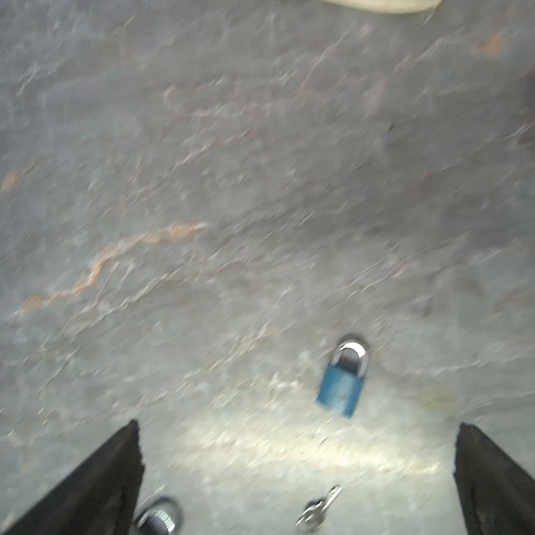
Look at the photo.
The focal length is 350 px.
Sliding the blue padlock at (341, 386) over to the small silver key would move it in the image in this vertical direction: down.
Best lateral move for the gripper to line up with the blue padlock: right.
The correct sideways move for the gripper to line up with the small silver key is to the right.
